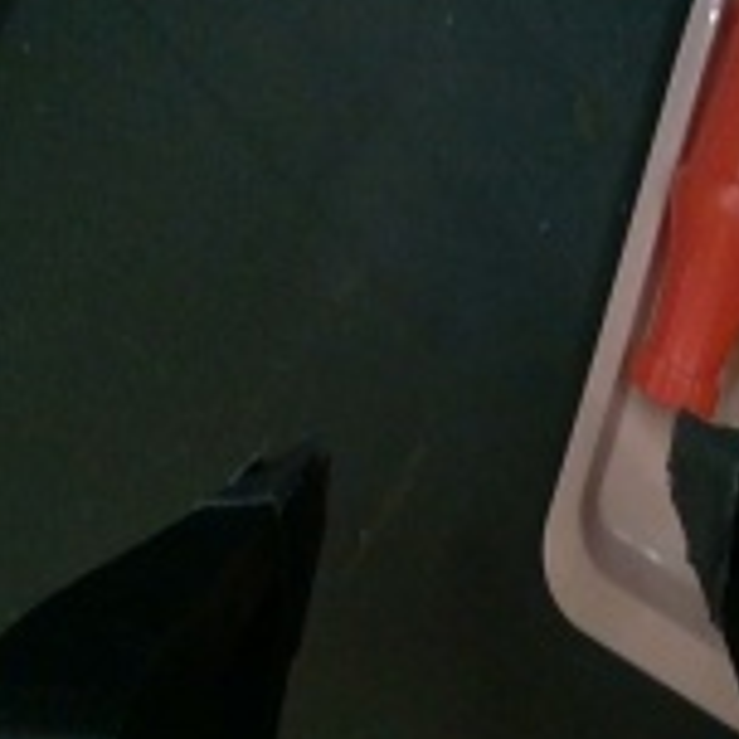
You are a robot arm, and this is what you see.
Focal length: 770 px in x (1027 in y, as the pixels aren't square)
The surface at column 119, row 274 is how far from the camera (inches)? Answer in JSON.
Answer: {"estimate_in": 8.5}
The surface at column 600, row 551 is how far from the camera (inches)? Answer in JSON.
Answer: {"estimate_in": 7.7}
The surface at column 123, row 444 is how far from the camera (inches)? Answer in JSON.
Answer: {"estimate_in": 8.7}
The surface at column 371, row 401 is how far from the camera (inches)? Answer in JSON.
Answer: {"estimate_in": 8.2}
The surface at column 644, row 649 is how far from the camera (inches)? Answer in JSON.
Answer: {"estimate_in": 7.7}
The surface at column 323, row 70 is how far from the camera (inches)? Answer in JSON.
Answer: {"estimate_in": 7.9}
